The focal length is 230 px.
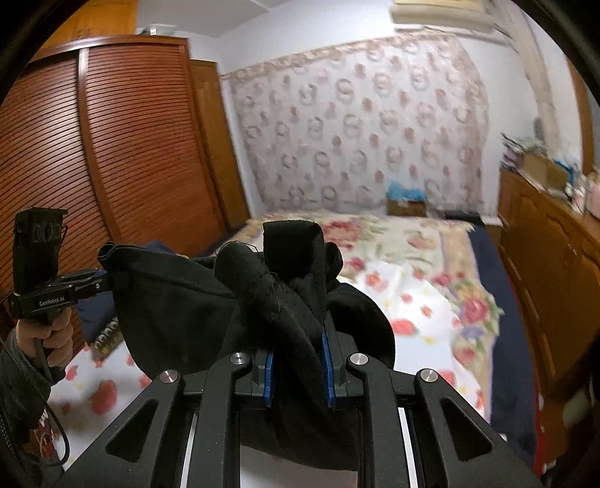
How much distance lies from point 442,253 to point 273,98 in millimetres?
1849

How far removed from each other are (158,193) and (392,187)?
1.692 metres

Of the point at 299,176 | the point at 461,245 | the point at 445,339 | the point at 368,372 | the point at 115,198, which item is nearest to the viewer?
the point at 368,372

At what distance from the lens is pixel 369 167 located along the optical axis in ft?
5.844

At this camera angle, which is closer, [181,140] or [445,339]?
[445,339]

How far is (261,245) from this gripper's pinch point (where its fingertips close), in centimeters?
110.5

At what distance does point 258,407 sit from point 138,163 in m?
1.186

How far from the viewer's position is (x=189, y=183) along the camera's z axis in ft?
3.802

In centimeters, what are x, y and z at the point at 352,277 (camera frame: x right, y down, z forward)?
(20.0, 8.1, 85.0)

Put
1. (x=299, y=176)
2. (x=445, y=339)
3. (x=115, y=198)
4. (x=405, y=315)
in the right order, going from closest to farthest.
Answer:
(x=445, y=339), (x=405, y=315), (x=115, y=198), (x=299, y=176)

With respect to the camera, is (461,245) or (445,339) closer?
(445,339)

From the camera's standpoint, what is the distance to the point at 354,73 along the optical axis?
137.3cm

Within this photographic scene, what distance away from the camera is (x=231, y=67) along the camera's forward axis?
1.655 meters

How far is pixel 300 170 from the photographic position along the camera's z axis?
2.035 metres

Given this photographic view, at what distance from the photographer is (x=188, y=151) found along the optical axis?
111.8 centimetres

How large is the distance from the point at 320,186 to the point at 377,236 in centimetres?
108.8

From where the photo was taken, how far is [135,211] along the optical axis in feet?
2.856

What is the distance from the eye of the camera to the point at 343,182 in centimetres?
194.0

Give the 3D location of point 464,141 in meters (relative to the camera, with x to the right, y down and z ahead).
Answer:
(1.270, -0.880, 1.280)

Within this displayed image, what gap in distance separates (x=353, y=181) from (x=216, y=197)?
1162 millimetres

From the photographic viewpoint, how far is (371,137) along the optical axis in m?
1.638

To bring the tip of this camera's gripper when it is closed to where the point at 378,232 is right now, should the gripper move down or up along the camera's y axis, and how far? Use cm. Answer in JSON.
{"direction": "up", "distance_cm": 15.8}

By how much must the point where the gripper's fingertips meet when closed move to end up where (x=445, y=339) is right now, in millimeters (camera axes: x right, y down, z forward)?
(356, 166, 326)

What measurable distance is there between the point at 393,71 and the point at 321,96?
65.3 centimetres

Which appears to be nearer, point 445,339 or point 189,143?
point 445,339

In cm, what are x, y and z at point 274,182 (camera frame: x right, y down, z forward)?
(-23.9, -72.3, 220.5)

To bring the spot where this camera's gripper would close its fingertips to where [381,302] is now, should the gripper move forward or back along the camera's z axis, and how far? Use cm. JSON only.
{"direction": "forward", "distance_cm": 46.5}
